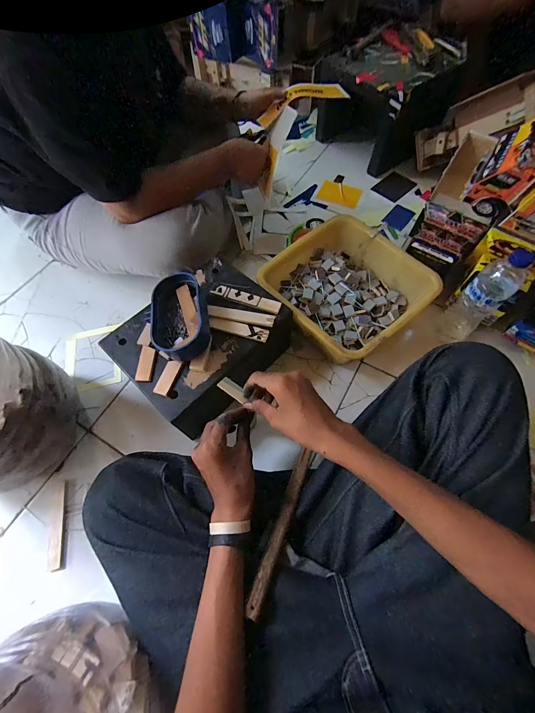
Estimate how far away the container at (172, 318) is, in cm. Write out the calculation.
Edges: (180, 272), (181, 362)
Real size: about 14.9 cm
Apparent size = sqrt((181 - 180)^2 + (362 - 272)^2) = 90 px
Focal length: about 300 px
Depth = focal length * real size / apparent size = 300 * 14.9 / 90 = 49.7 cm
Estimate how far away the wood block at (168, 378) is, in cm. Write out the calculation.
Edges: (177, 361), (159, 395)
Real size: about 6.1 cm
Apparent size = sqrt((177 - 159)^2 + (395 - 361)^2) = 38 px
Depth = focal length * real size / apparent size = 300 * 6.1 / 38 = 48.2 cm
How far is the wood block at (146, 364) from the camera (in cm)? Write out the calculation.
Edges: (150, 347), (141, 382)
Real size: about 5.9 cm
Apparent size = sqrt((150 - 141)^2 + (382 - 347)^2) = 36 px
Depth = focal length * real size / apparent size = 300 * 5.9 / 36 = 49.2 cm
